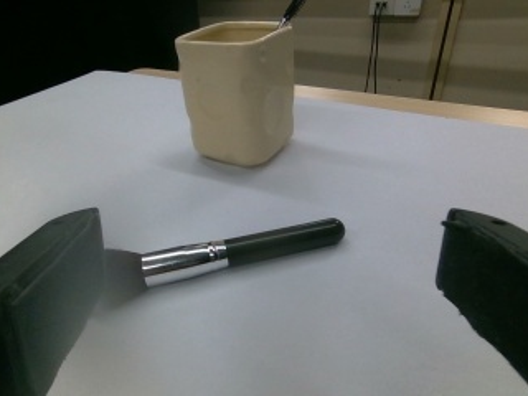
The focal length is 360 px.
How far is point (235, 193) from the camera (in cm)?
29.4
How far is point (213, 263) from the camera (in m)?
0.22
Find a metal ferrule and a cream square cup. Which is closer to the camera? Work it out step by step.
Metal ferrule: at (179, 263), depth ~ 21.4 cm
Cream square cup: at (235, 53), depth ~ 26.2 cm
Compare the depths: 21.4 < 26.2
Answer: metal ferrule
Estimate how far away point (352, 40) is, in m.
1.41
